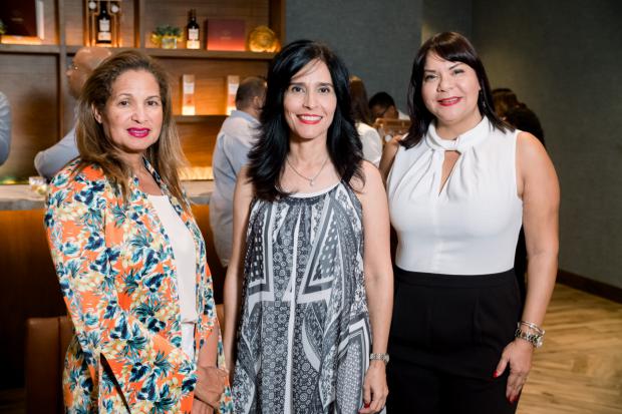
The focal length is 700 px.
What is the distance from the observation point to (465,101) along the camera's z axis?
80.2 inches

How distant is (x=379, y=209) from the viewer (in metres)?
2.00

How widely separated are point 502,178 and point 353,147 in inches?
17.1

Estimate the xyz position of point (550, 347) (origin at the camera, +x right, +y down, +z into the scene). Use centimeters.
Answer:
(172, 101, 504)

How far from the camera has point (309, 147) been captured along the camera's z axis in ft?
6.70

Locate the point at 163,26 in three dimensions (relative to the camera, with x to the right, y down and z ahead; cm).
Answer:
(-117, -142, 551)

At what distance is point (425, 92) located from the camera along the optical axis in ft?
6.81

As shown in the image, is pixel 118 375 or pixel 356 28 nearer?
pixel 118 375

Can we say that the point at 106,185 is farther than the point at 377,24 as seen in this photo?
No

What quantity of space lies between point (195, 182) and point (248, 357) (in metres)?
3.26

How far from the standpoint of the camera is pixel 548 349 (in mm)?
4992

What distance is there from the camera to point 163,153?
200 centimetres

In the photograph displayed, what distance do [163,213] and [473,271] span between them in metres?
0.89

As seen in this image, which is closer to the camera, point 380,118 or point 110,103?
point 110,103

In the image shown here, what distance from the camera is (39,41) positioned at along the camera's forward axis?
16.9 feet

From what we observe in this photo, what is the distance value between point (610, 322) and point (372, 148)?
107 inches

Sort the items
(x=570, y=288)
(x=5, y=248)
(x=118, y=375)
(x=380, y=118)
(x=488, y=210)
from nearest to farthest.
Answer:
1. (x=118, y=375)
2. (x=488, y=210)
3. (x=5, y=248)
4. (x=380, y=118)
5. (x=570, y=288)

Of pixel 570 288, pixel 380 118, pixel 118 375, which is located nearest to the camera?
pixel 118 375

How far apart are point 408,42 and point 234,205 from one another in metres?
4.32

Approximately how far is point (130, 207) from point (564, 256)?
599 centimetres

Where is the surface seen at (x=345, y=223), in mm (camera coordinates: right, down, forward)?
(97, 45, 1957)

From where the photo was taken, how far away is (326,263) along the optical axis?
1934mm

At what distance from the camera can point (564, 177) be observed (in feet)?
22.5
